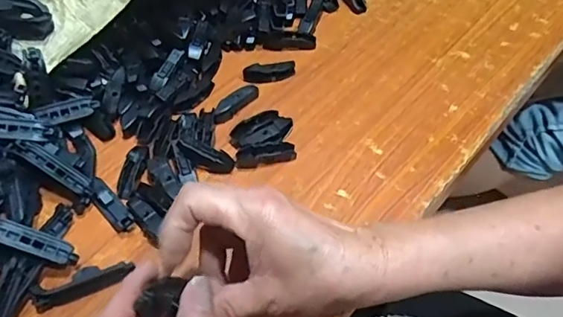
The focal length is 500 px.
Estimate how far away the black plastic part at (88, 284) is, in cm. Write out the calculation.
Endpoints: (32, 301), (134, 265)
Actual size ≈ 8.3 cm
Size in pixels = √((134 − 32)² + (301 − 265)²) = 108 px
Depth = focal length × actual size ÷ size in pixels = 500 × 8.3 ÷ 108 = 38.4 cm
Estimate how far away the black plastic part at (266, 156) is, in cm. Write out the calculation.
Endpoints: (236, 159), (295, 149)
Actual size ≈ 5.4 cm
Size in pixels = √((295 − 236)² + (159 − 149)²) = 60 px
Depth = focal length × actual size ÷ size in pixels = 500 × 5.4 ÷ 60 = 45.0 cm
